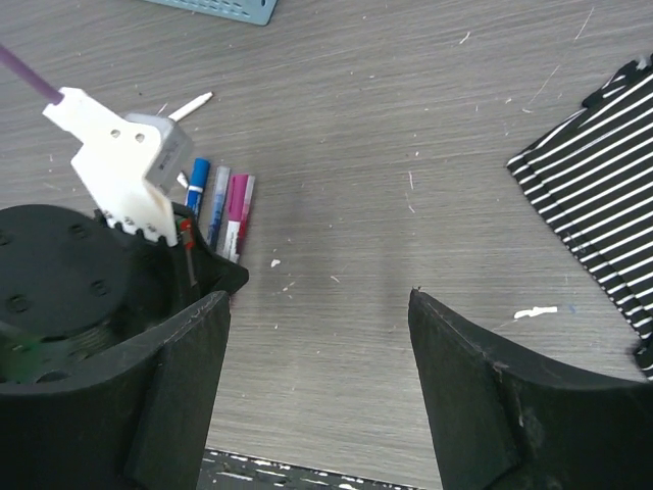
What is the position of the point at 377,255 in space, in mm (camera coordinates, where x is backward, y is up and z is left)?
(-366, -5, -51)

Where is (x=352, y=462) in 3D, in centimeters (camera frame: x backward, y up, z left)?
(-35.6, -19.0, -2.8)

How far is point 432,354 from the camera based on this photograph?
0.389ft

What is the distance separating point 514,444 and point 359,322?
30.0cm

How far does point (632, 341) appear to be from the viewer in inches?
11.53

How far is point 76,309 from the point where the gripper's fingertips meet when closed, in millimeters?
91

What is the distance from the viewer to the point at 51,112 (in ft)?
0.704

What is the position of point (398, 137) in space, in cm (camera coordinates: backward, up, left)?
(-37.0, 10.4, -7.1)

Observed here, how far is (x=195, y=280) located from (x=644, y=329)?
1.059ft

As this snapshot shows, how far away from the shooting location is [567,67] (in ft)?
1.068

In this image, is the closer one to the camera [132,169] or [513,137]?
[132,169]

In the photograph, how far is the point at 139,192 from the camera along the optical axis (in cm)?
22.5

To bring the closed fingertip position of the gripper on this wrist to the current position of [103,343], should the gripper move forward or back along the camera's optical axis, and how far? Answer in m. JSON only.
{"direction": "forward", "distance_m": 0.061}

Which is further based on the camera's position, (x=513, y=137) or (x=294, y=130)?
(x=294, y=130)

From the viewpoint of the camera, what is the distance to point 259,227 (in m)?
0.411

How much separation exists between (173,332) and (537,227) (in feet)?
1.013

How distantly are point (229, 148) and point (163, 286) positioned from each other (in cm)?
22.0

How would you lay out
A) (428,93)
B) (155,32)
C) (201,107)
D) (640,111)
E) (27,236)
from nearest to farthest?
1. (27,236)
2. (640,111)
3. (428,93)
4. (201,107)
5. (155,32)

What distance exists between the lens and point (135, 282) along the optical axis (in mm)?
243

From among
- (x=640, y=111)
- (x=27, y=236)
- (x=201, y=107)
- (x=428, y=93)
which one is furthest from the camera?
(x=201, y=107)

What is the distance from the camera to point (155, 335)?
10.0 centimetres

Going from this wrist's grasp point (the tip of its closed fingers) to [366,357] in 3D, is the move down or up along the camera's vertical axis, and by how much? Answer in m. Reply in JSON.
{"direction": "down", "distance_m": 0.079}

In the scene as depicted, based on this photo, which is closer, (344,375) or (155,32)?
(344,375)

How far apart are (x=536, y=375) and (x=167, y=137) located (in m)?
0.219

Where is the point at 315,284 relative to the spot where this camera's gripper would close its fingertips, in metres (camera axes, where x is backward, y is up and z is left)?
(-0.235, -0.015, 0.003)

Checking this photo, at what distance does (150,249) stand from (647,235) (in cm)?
34.9

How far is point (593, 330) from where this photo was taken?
0.302m
